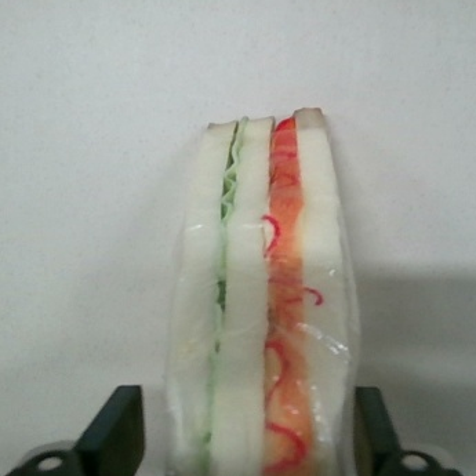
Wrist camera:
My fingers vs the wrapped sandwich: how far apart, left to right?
3 mm right
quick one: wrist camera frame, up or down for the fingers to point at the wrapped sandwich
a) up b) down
a
